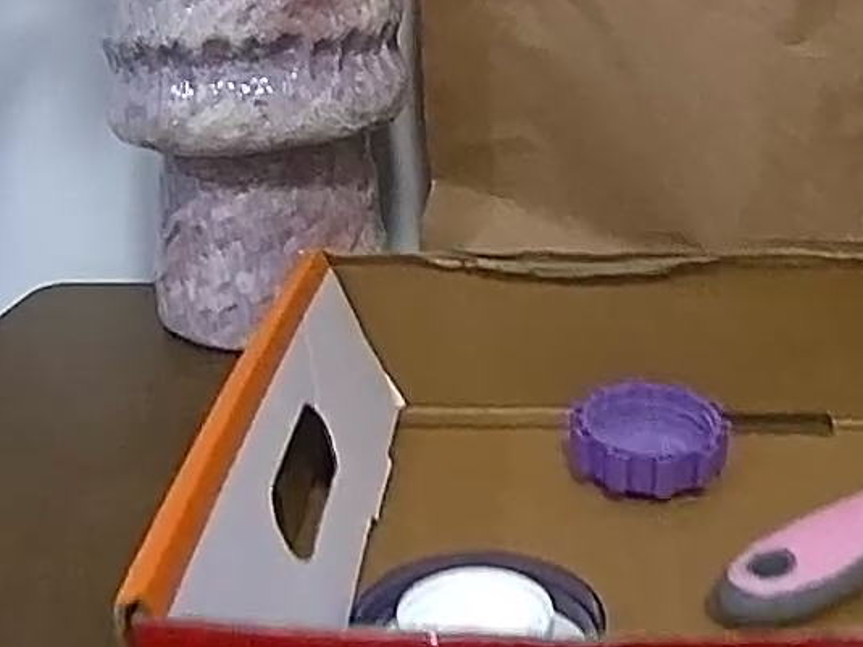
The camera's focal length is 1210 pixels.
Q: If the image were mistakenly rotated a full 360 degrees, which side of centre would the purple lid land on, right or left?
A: Right.
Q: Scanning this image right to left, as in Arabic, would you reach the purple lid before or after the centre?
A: Before.
